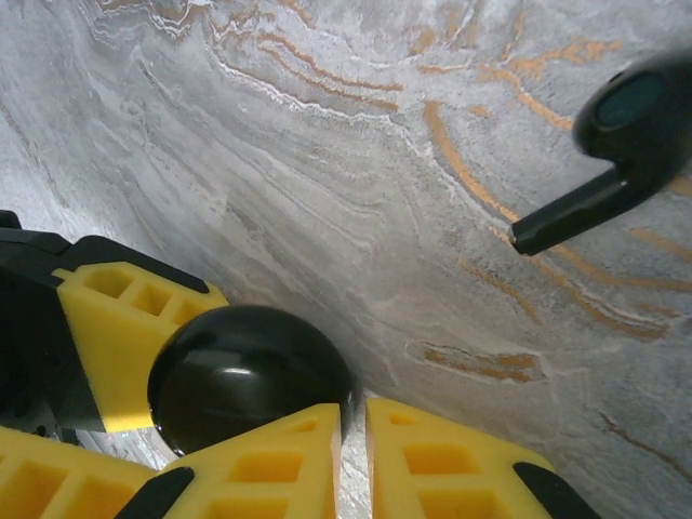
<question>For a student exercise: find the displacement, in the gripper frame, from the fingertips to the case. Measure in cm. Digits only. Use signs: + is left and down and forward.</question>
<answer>+2.3, -1.2, +0.1</answer>
